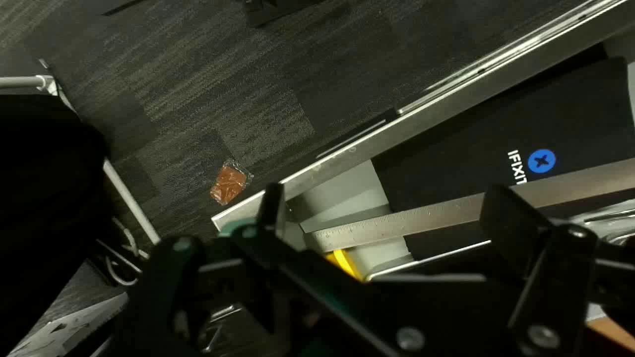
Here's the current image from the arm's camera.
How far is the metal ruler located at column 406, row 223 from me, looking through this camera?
34.0 centimeters

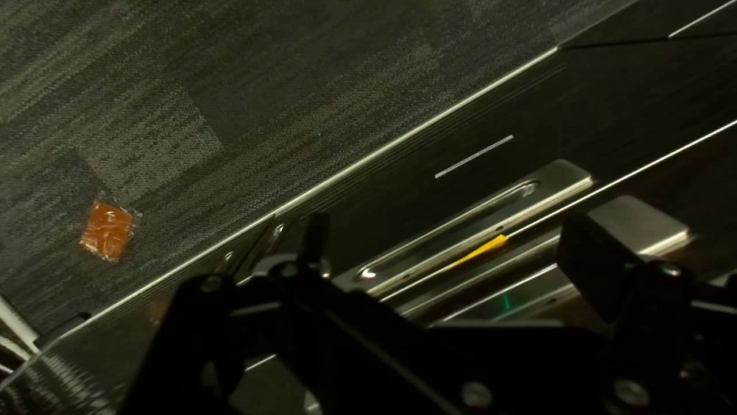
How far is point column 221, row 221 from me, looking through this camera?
108.4 centimeters

